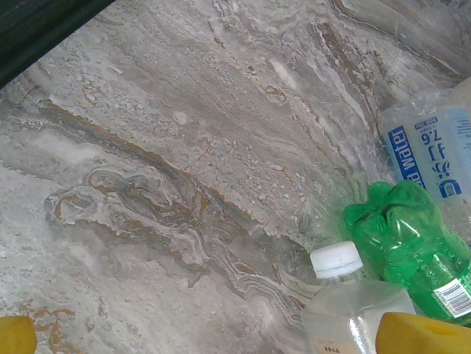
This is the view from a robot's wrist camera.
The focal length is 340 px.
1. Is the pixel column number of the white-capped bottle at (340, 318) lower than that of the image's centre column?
no
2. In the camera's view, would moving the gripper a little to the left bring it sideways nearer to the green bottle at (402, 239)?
no
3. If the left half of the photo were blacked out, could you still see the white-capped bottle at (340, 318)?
yes
